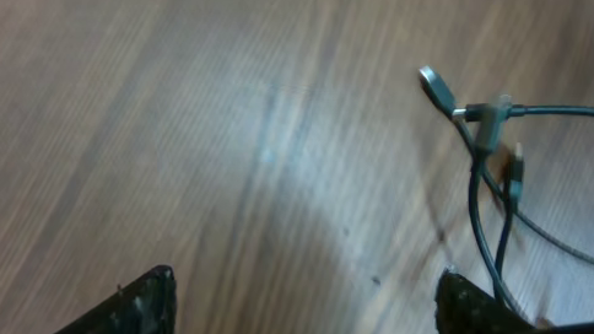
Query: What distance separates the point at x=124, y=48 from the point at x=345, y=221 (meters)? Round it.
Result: ~0.20 m
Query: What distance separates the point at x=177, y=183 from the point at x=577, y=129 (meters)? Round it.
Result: ~0.29 m
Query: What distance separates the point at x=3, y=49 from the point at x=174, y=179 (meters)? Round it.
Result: ~0.15 m
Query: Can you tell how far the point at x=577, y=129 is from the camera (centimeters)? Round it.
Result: ~28 cm
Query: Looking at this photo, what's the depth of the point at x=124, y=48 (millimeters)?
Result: ~280 mm
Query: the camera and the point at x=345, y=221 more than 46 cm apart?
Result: no
